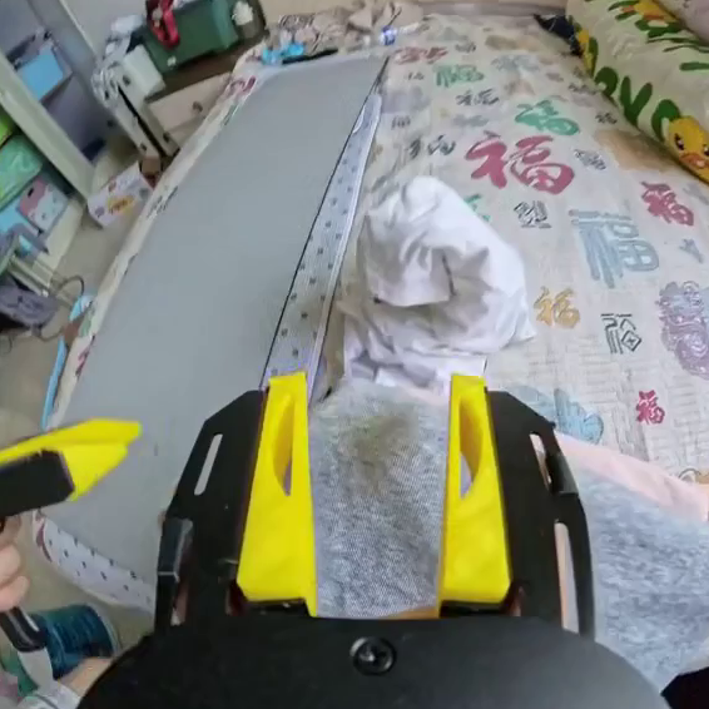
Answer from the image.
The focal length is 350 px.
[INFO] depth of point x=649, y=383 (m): 0.36
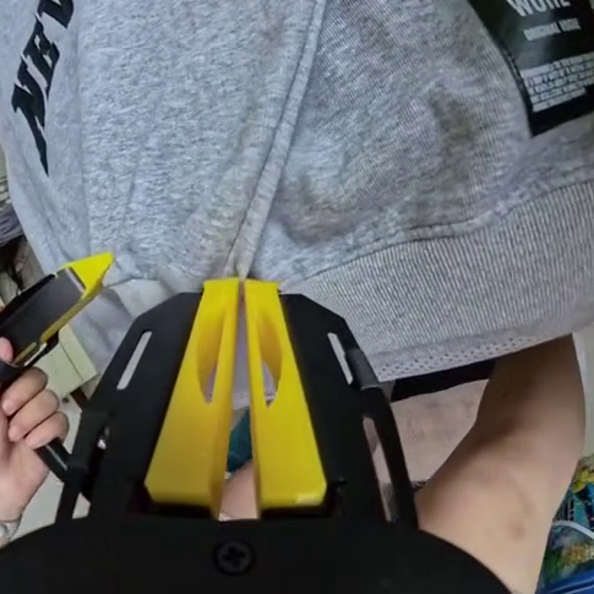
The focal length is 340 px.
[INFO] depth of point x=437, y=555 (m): 0.05
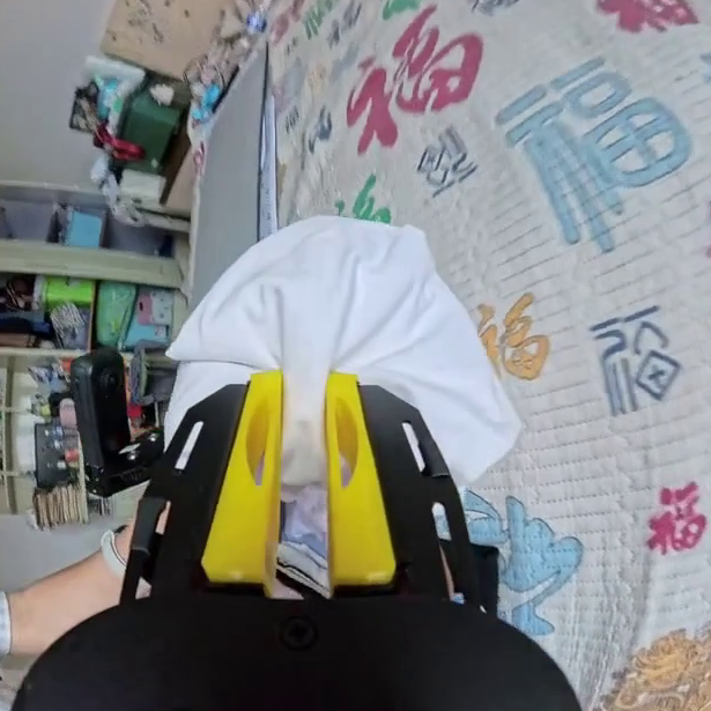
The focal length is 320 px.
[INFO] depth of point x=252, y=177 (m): 0.62
